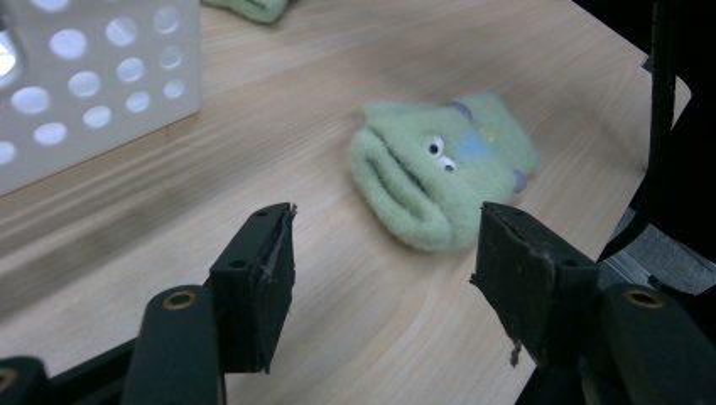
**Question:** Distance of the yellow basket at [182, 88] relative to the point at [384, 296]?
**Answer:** I can't tell, because I don't see any yellow basket.

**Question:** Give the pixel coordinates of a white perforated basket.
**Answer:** [93, 85]

